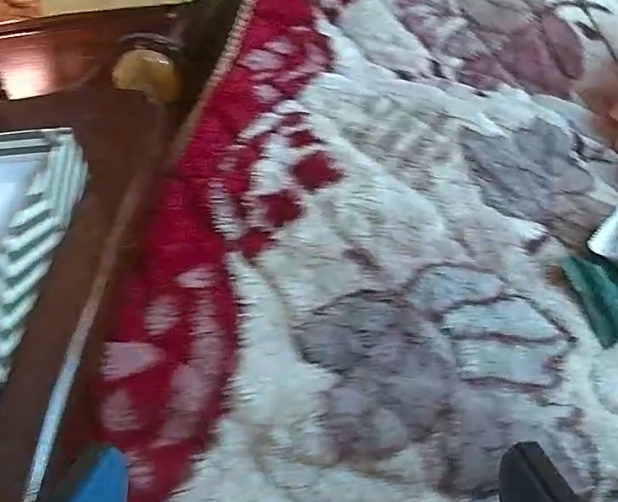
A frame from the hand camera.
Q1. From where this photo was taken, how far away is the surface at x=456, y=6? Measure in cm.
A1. Approx. 39.5 cm.

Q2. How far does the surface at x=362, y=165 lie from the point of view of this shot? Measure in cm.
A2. Approx. 29.8 cm.

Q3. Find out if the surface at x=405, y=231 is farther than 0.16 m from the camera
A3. Yes.

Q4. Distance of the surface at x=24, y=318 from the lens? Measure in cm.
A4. Approx. 21.4 cm.

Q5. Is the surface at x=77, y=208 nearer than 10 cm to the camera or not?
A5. No.

